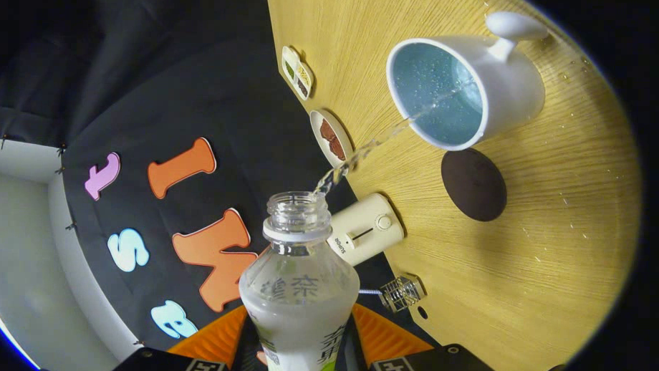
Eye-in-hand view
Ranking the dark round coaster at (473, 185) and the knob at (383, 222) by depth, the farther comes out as the knob.
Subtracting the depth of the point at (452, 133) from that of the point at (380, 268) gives 60 cm.
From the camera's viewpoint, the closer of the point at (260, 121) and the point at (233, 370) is the point at (233, 370).
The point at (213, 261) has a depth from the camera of 68 cm.
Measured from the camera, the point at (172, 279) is 66 cm away.
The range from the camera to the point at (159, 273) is 66 cm.
